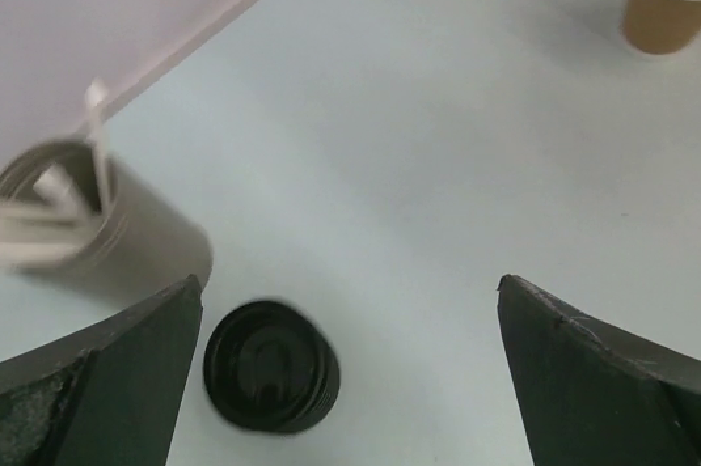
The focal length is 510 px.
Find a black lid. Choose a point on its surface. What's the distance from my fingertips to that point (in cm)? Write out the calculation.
Where the fingertips would meet: at (346, 291), depth ≈ 14.9 cm
Black lid: at (271, 371), depth ≈ 36.2 cm
Forward = object depth - fingertip depth = 36.2 - 14.9 = 21.3 cm
Right of the fingertips ≈ -5.6 cm
Down from the fingertips ≈ 8.2 cm
Distance = √(forward² + right² + down²) = √(21.3² + (-5.6)² + 8.2²) = 23.5 cm
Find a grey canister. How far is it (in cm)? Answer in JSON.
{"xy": [146, 246], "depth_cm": 38.5}
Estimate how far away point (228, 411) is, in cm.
34.3
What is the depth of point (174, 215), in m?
0.440
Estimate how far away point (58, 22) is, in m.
0.491
